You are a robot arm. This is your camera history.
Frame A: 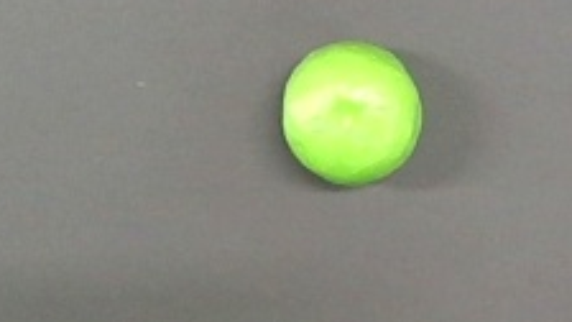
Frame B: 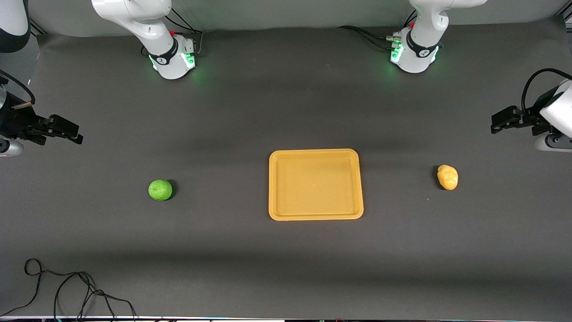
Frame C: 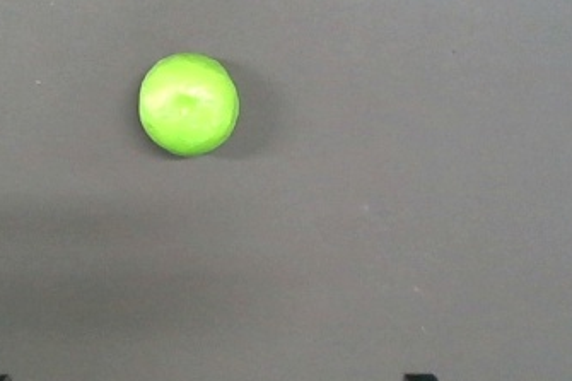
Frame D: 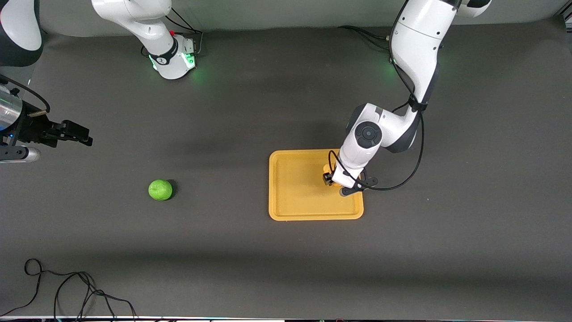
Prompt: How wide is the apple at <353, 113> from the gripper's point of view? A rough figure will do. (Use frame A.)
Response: about 8 cm

